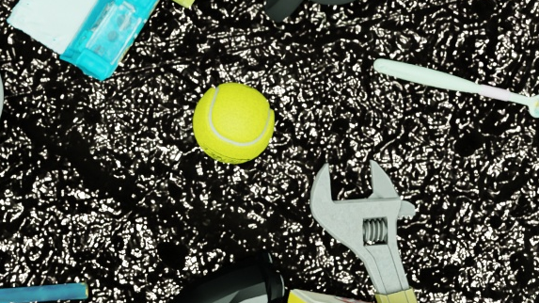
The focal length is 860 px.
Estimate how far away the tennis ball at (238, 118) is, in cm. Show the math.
Opposite edges: (192, 122), (274, 122)
Real size ≈ 6.6 cm
Size in the image = 274 - 192 = 82 px
Depth = focal length * real size / size in the image = 860 * 6.6 / 82 = 69.2 cm
